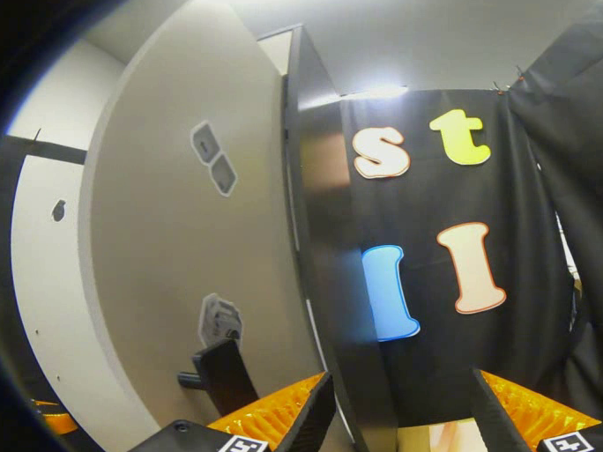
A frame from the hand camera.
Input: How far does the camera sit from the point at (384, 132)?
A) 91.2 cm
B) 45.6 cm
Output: A
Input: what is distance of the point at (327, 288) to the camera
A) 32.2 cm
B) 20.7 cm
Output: A
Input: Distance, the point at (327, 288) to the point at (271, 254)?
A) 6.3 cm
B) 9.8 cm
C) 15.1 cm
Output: B
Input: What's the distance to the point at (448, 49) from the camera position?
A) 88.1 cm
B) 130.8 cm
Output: A
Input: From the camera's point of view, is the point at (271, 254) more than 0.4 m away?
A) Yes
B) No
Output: B
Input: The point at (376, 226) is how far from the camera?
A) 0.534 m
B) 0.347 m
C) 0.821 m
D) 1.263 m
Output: C
